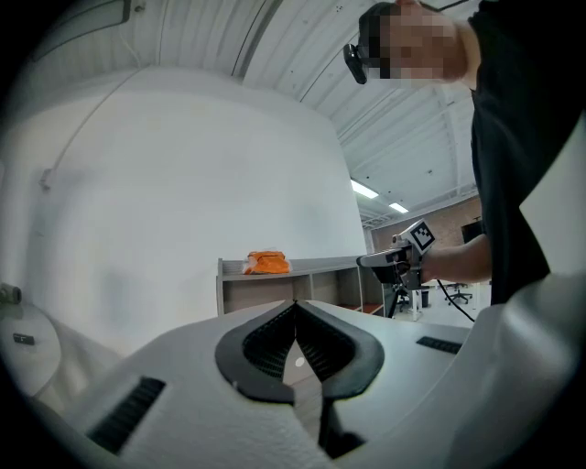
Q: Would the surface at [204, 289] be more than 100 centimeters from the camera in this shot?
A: nope
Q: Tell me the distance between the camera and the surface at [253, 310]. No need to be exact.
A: I'd say 9 centimeters.
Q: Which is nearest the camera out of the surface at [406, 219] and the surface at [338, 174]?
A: The surface at [338, 174].
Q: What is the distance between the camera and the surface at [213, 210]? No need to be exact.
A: 51 centimeters, roughly.
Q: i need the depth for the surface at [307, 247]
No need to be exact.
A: Close to 69 centimeters.
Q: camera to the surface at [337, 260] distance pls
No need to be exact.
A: Around 77 centimeters.
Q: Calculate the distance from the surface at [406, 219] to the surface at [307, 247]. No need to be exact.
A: I get 580 centimeters.
